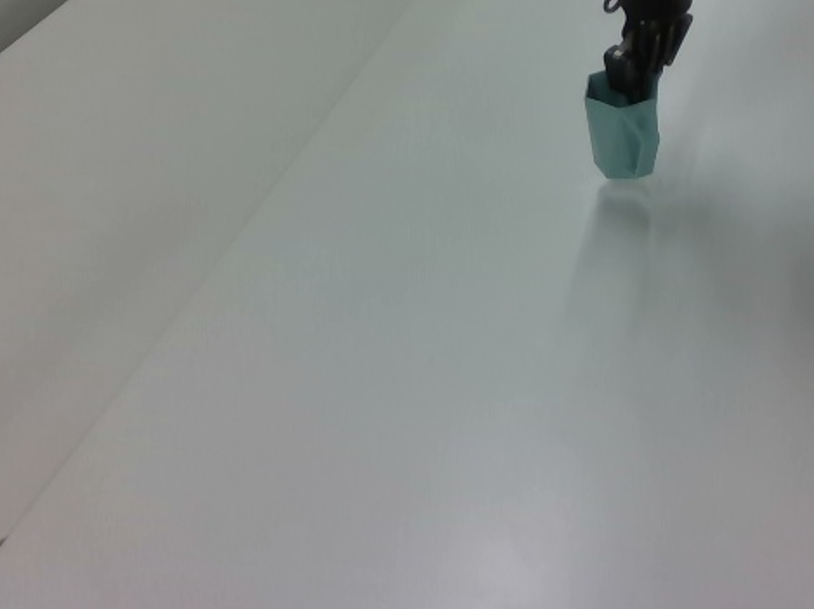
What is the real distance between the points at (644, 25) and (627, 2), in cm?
2.9
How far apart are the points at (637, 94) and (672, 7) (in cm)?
12.0
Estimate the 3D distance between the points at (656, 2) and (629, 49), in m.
0.059
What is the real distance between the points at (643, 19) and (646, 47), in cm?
3.9
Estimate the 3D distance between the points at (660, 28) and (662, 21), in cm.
1.7
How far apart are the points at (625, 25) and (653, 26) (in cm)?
3.0
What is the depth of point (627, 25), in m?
1.081
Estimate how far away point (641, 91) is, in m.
1.143
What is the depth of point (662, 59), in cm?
113.4
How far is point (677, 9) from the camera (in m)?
1.057
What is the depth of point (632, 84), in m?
1.142
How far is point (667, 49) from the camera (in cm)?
112.1
